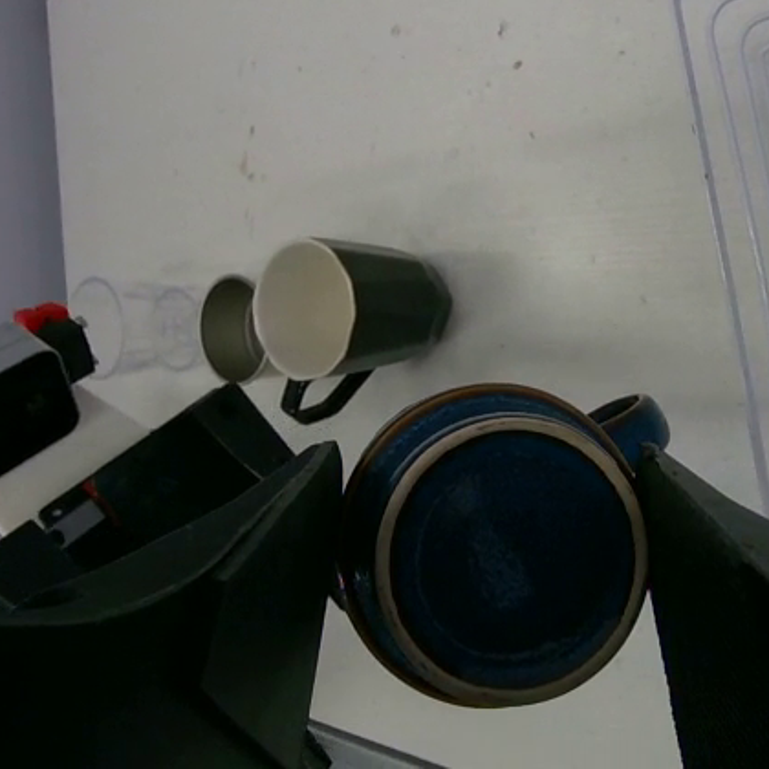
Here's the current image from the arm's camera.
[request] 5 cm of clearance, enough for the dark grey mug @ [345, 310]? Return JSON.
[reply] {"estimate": false}
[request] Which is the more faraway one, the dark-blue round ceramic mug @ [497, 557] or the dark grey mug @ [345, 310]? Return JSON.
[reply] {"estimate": "dark grey mug"}
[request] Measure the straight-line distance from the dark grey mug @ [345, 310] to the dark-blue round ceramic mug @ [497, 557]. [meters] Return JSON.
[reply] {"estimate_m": 0.299}
